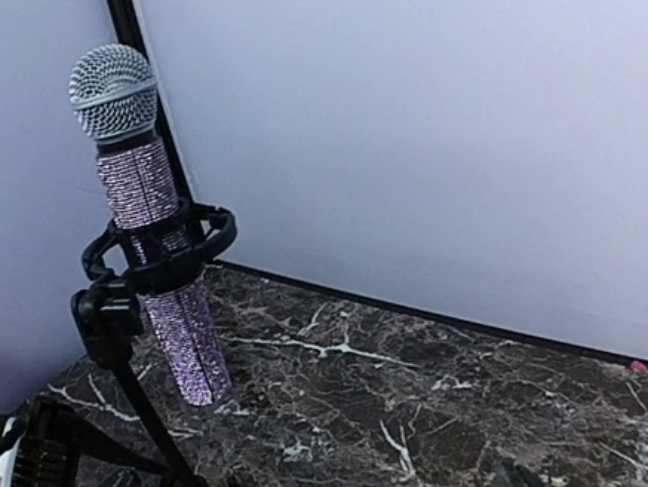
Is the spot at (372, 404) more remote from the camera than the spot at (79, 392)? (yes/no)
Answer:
no
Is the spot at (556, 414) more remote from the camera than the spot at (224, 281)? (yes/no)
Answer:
no
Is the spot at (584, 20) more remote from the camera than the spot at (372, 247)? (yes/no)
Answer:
no
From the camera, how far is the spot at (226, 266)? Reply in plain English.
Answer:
About 86.2 cm.
